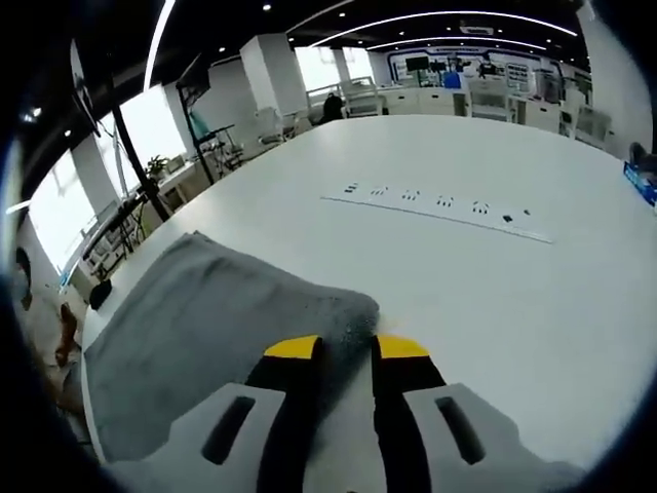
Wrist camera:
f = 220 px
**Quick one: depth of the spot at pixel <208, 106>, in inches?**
The spot at pixel <208, 106> sits about 127.2 inches away.

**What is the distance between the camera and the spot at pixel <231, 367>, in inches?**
That's 5.0 inches.

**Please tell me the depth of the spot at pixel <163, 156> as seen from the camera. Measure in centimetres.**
Maybe 287.1 centimetres.

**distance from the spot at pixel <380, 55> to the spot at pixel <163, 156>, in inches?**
I get 254.7 inches.

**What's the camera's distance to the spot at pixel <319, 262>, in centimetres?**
19.7 centimetres, roughly.

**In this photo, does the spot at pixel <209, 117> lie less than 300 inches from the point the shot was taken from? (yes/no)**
yes

